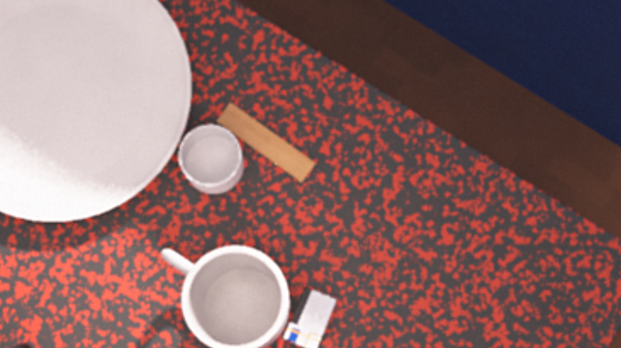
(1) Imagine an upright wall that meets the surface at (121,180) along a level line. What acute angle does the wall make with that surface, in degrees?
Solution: 70°
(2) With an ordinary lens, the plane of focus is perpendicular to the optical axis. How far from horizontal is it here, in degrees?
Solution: 10°
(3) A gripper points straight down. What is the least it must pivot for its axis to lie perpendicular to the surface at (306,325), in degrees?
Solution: 0°
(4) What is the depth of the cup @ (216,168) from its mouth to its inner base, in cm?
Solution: 4 cm
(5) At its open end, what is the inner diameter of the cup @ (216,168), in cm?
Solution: 5 cm
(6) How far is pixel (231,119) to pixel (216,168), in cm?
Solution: 5 cm
